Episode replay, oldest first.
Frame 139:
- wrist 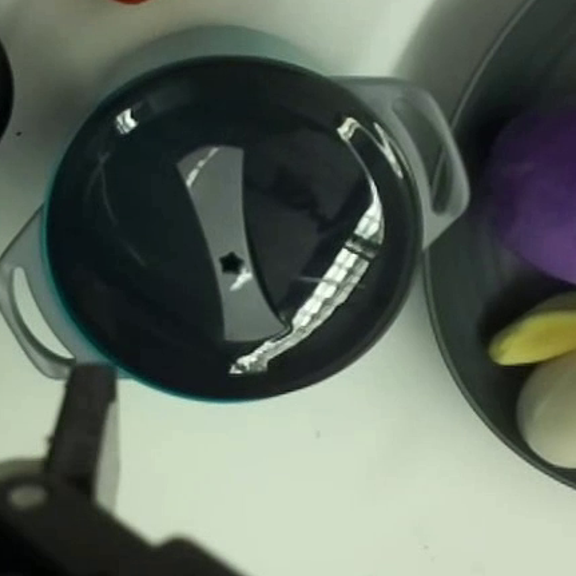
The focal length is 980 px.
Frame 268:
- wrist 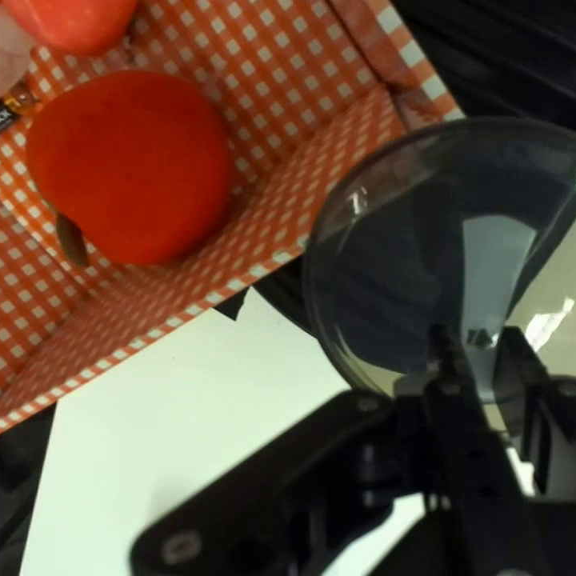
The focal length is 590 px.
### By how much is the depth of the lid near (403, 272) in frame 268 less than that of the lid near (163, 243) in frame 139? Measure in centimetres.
12.1 centimetres.

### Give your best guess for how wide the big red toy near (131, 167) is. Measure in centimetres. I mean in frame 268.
~7.5 centimetres.

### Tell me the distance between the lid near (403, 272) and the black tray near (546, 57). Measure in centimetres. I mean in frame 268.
~15.1 centimetres.

